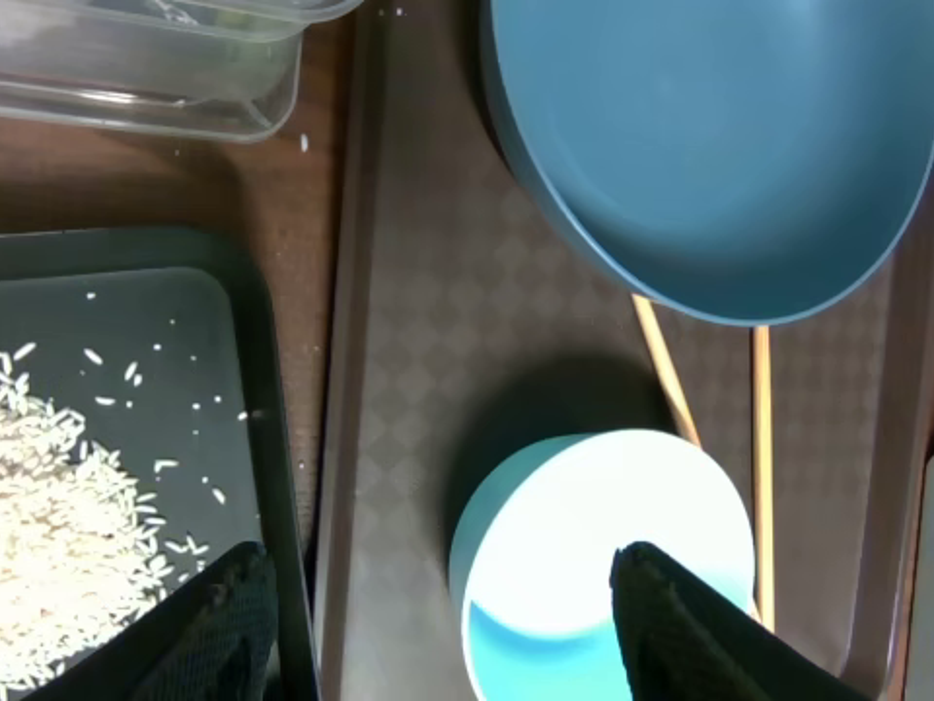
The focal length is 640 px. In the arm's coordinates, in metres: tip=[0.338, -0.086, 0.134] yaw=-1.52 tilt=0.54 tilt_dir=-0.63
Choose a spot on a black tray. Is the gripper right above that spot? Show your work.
Black tray: pixel (174, 281)
Where the gripper would land: (299, 428)
Offset right in the picture ≈ -0.042 m
Offset up in the picture ≈ 0.050 m
Picture right, in the arm's axes = (cos(yaw), sin(yaw)) = (cos(-1.52), sin(-1.52)) = (0.051, -0.999)
Picture up, in the arm's axes = (-sin(yaw), cos(yaw)) = (0.999, 0.051)
Move = offset right × picture right + offset up × picture up = -0.042 × (0.051, -0.999) + 0.050 × (0.999, 0.051) = (0.048, 0.045) m
New position = tip + move = (0.338, -0.086) + (0.048, 0.045) = (0.386, -0.041) m
Length of the move = √(0.048² + 0.045²) = 0.066 m
Lined up (within 0.02 m)? 0.066 ≥ 0.02, so no
